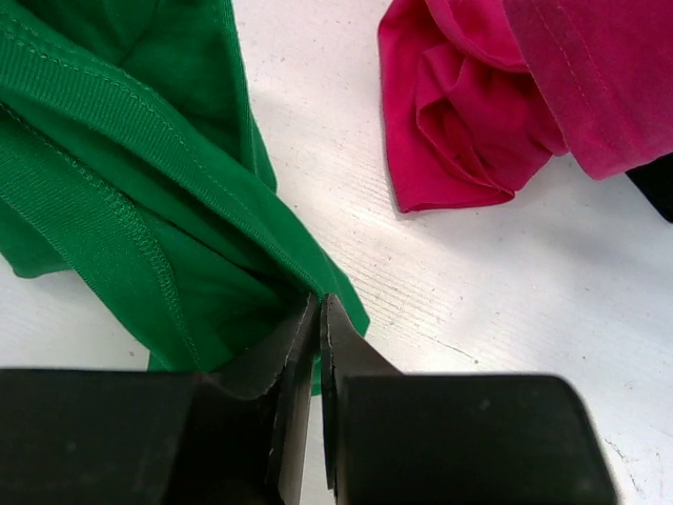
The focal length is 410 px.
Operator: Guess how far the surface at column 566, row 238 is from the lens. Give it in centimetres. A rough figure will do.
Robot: Approximately 28 cm
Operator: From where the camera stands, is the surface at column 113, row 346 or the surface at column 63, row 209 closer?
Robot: The surface at column 63, row 209
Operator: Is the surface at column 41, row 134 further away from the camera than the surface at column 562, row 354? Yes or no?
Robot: No
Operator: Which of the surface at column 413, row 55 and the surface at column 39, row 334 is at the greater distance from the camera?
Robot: The surface at column 413, row 55
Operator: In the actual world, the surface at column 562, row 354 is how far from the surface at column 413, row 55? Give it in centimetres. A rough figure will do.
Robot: Approximately 23 cm
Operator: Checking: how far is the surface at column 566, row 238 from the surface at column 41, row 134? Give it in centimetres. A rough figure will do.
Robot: Approximately 30 cm
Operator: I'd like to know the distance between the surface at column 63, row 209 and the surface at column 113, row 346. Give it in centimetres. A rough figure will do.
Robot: Approximately 16 cm
